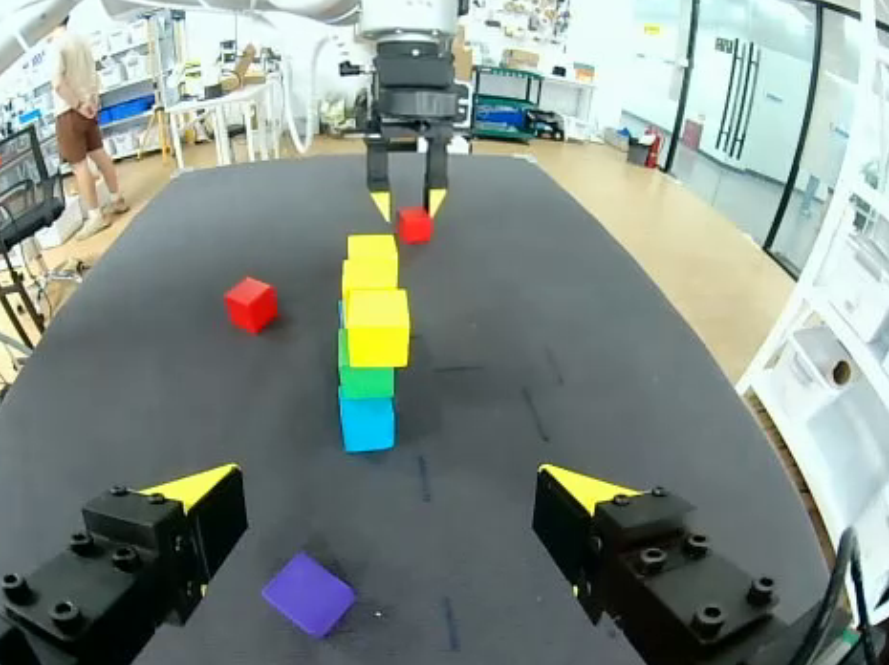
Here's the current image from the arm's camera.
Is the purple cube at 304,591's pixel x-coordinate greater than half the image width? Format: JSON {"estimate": "no"}
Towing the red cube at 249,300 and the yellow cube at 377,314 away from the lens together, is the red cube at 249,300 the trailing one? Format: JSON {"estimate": "no"}
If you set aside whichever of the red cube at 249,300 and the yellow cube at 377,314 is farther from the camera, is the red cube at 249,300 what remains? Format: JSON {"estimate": "no"}
